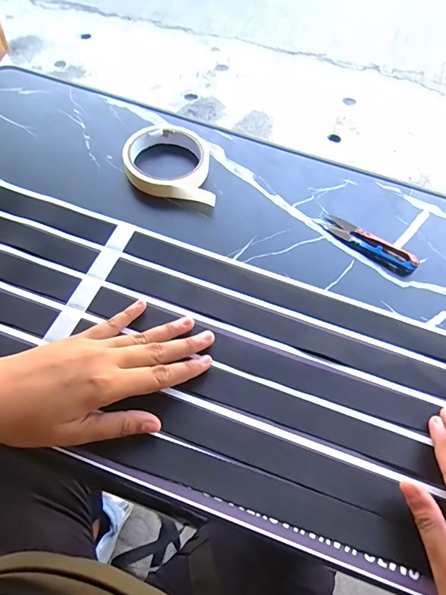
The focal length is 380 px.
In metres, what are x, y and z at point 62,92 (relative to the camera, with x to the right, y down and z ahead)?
(-0.198, -0.253, 0.469)

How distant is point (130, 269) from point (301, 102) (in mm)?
1669

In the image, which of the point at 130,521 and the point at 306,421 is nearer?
the point at 306,421

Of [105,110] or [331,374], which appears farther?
[105,110]

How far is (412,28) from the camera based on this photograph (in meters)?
1.989

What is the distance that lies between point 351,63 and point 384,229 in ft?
6.049

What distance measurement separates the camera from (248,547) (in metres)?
0.423

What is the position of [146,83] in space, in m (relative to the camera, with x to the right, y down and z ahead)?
(-0.347, -0.965, 1.720)

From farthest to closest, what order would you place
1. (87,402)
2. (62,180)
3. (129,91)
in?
1. (129,91)
2. (62,180)
3. (87,402)

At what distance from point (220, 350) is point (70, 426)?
128 millimetres

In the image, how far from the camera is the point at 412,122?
1682 millimetres

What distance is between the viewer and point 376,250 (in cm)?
39.0

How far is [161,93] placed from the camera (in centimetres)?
168.8

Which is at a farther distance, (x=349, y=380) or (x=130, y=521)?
(x=130, y=521)

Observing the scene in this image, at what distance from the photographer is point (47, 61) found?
71.33 inches

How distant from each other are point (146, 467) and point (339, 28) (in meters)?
2.369

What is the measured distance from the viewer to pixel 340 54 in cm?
188.9

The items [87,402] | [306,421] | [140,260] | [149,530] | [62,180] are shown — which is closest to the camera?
[87,402]

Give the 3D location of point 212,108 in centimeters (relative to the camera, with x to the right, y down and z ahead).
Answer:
(-4.5, -83.9, 168.6)

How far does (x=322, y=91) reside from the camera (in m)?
1.755

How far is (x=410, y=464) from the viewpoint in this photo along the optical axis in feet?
0.957

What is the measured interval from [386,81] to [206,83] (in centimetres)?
85.3

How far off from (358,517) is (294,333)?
0.146m
